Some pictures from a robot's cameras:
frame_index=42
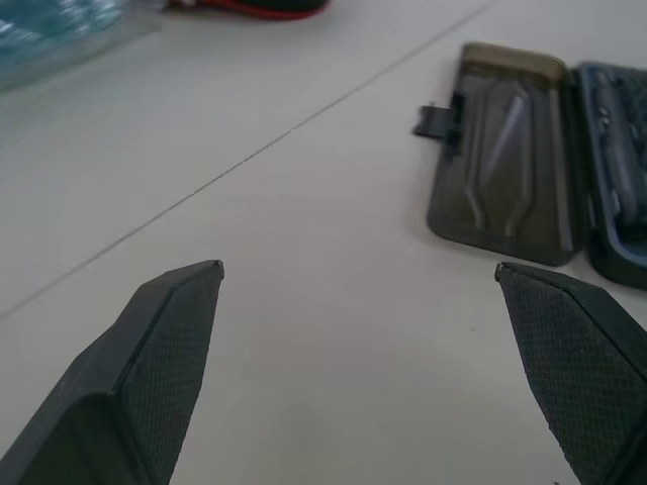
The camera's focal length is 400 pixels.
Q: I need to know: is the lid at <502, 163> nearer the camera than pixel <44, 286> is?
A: no
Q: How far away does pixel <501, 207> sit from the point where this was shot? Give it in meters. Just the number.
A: 0.217
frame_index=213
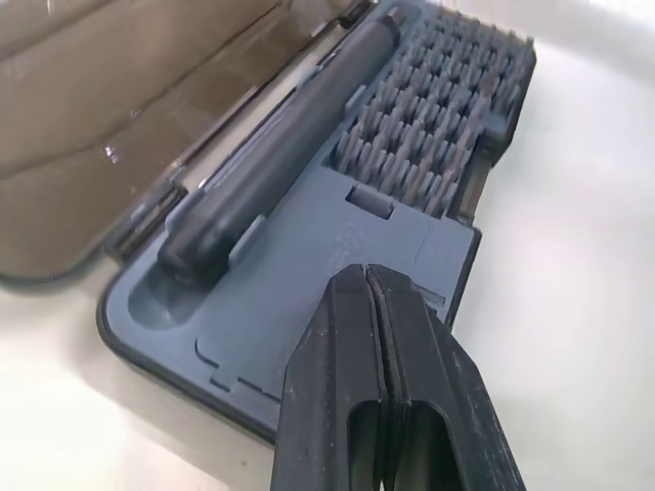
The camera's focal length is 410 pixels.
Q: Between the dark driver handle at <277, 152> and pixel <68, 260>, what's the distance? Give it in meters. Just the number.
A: 0.065
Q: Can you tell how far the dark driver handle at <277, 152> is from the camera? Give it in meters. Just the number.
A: 0.117
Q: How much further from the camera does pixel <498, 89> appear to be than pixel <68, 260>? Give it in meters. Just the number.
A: 0.046
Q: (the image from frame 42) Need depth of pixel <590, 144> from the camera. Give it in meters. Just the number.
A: 0.233
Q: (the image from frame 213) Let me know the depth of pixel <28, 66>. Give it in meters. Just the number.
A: 0.136
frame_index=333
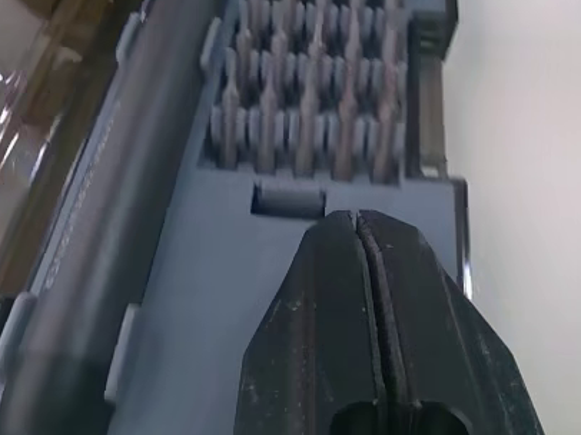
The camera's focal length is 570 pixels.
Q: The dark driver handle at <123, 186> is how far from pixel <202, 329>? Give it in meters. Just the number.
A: 0.029
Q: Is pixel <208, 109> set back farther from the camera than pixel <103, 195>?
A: yes
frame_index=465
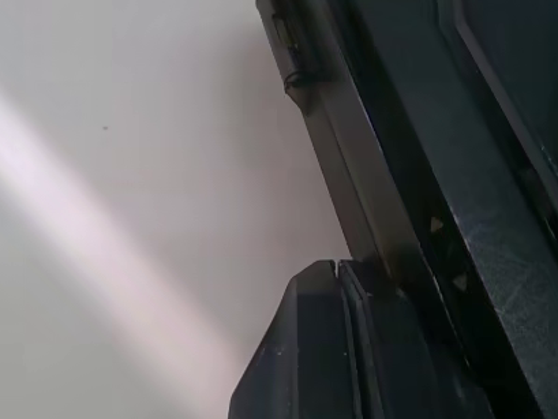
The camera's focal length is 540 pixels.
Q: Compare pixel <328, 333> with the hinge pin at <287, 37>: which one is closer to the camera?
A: pixel <328, 333>
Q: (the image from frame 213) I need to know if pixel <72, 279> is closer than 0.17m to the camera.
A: yes
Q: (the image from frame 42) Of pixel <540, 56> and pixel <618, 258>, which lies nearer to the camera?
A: pixel <618, 258>
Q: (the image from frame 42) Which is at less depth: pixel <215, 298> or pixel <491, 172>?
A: pixel <215, 298>
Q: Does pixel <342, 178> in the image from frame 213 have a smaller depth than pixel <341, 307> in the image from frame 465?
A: no
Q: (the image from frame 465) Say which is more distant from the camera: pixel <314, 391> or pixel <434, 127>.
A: pixel <434, 127>
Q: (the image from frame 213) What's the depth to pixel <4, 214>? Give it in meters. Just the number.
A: 0.110
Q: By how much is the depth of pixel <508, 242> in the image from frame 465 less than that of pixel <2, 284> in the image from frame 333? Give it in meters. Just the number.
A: 0.038
